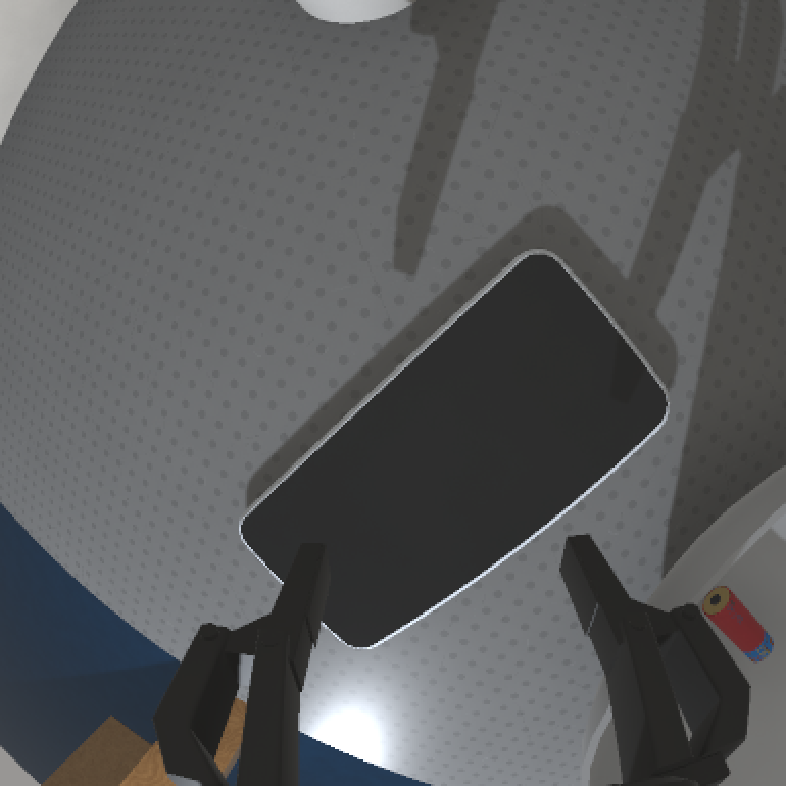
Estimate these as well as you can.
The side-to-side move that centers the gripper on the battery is 12.3 cm right.
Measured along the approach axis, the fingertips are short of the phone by 3.4 cm.
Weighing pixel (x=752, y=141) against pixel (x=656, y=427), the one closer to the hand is pixel (x=656, y=427).
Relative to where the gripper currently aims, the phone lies 0.6 cm right and 1.9 cm up.
